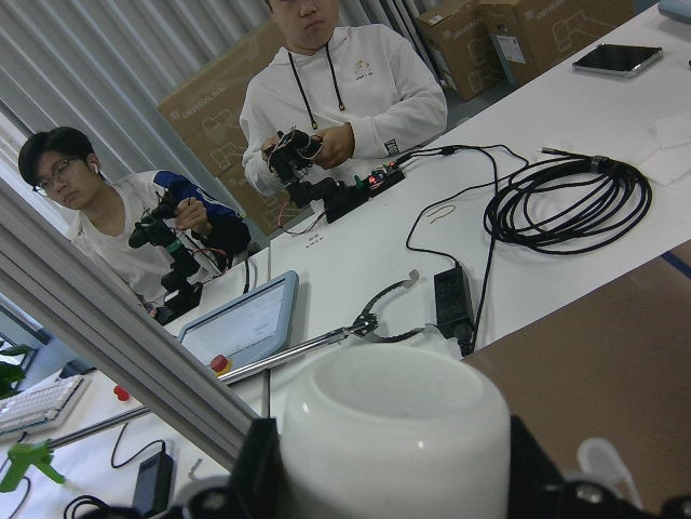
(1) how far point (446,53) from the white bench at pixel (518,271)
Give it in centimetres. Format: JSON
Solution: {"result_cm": 246}
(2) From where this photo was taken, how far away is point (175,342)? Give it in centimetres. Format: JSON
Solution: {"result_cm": 48}
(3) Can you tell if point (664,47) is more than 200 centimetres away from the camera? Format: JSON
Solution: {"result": false}
